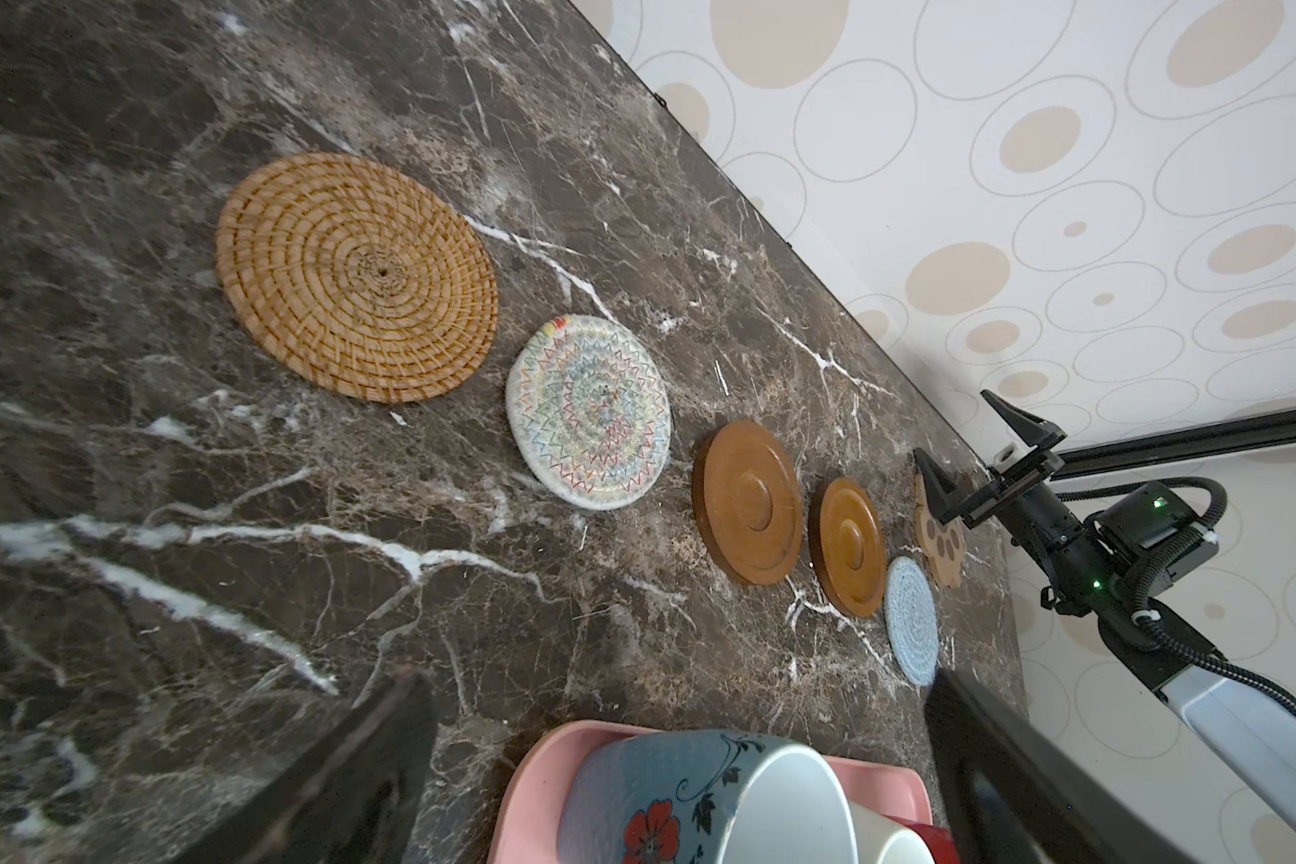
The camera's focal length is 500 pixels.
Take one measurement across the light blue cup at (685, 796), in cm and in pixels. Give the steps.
True size ~ 11.5 cm
Edge pixels: (568, 796), (844, 796)
Size in pixels = 844 - 568 = 276 px
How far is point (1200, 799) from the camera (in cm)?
58.3
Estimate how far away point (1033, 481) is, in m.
0.50
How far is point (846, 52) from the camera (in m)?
0.40
